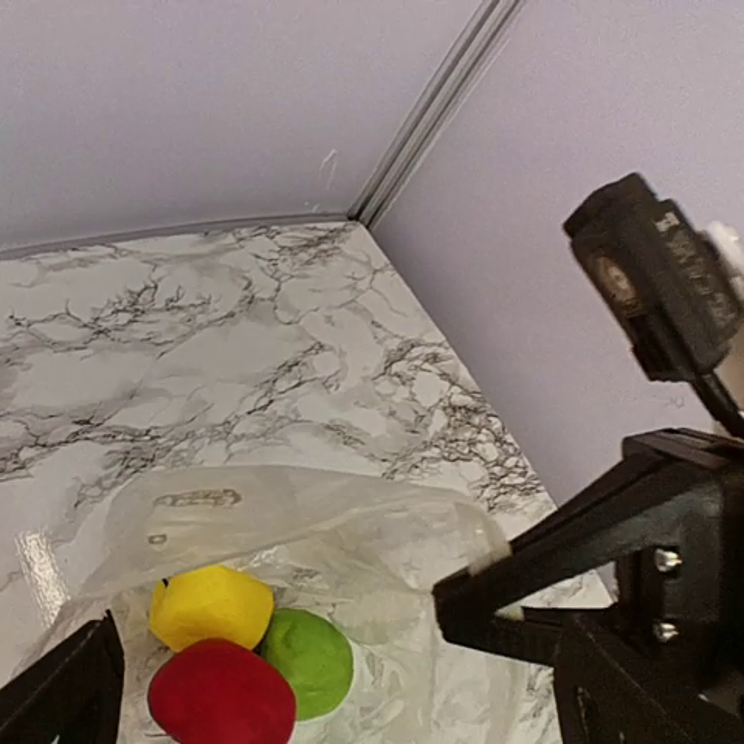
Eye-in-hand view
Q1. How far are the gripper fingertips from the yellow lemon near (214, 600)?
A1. About 208 mm straight-line.

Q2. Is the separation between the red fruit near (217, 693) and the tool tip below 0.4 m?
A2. yep

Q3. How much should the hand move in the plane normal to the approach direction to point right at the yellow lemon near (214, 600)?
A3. It's 68 mm to the left and 141 mm down.

